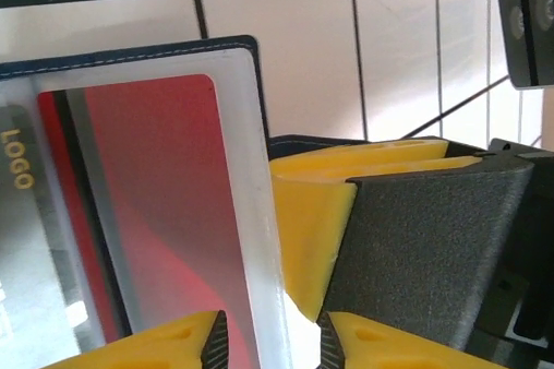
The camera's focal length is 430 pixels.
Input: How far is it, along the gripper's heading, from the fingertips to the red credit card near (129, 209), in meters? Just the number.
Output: 0.035
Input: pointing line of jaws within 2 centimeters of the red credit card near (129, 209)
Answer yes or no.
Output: no
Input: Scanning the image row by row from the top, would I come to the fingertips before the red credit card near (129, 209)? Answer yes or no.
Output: no
